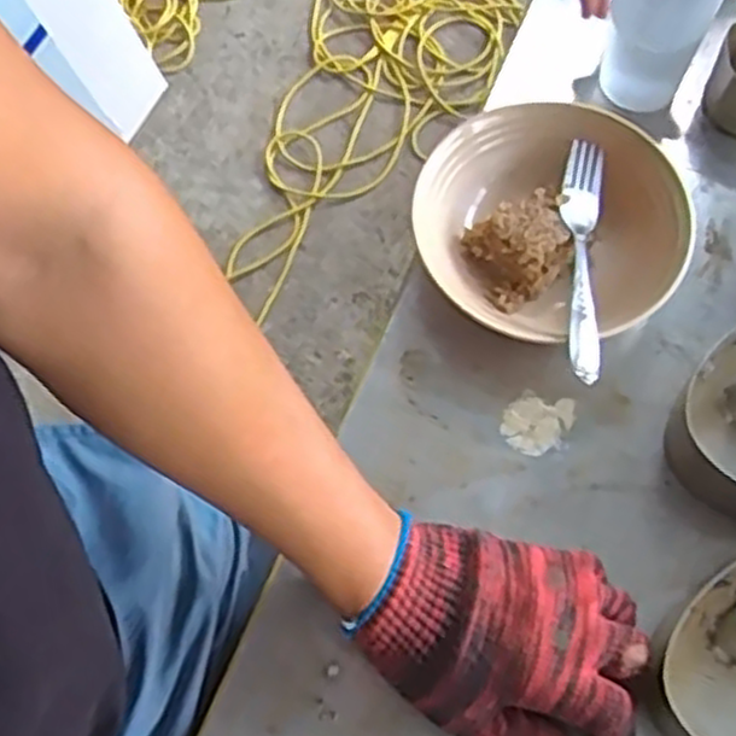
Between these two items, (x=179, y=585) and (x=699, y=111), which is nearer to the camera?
(x=179, y=585)

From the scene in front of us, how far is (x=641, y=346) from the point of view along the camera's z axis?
552 millimetres

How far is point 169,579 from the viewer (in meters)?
0.501

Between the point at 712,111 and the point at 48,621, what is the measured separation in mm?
526

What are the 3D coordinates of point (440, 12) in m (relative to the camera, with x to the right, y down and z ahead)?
(0.139, -0.668, 1.622)

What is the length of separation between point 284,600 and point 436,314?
196 mm

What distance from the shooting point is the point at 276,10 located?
1643 millimetres

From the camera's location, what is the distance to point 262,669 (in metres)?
0.497

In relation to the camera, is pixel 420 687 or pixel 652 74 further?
pixel 652 74

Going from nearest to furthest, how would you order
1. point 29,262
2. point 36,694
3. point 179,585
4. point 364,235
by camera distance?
point 29,262 → point 36,694 → point 179,585 → point 364,235

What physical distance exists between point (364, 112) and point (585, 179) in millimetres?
1051

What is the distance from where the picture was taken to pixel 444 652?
0.442m

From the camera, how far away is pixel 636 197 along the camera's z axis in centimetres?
55.5

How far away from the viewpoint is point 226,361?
375mm

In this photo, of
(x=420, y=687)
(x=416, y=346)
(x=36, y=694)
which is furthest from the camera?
(x=416, y=346)

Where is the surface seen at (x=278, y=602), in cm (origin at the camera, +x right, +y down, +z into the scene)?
(-4.8, 12.8, 50.8)

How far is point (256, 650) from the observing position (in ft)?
1.637

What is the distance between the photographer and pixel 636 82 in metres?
0.610

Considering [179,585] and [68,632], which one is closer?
[68,632]

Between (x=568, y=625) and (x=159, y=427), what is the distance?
0.729 feet

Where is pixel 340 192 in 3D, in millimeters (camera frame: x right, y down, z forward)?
(-43, -297, 1487)

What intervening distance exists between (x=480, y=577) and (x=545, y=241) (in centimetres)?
20.5

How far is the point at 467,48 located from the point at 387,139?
0.262 meters
